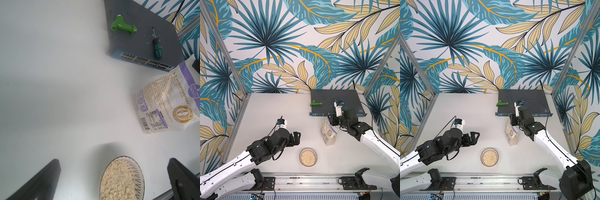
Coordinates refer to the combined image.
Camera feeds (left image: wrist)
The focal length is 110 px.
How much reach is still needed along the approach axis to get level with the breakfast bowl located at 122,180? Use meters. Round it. 0.09 m.
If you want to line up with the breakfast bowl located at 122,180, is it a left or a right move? My answer: right.
